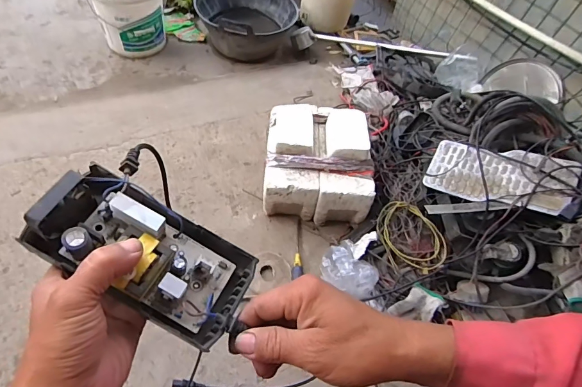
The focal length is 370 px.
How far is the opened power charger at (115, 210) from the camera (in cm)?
29.5
